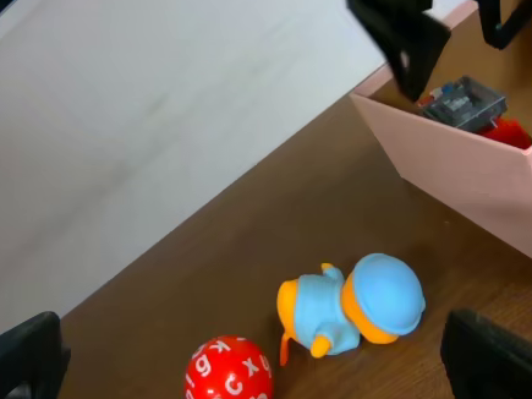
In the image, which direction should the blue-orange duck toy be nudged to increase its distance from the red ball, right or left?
right

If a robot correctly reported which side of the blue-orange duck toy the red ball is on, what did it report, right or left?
left

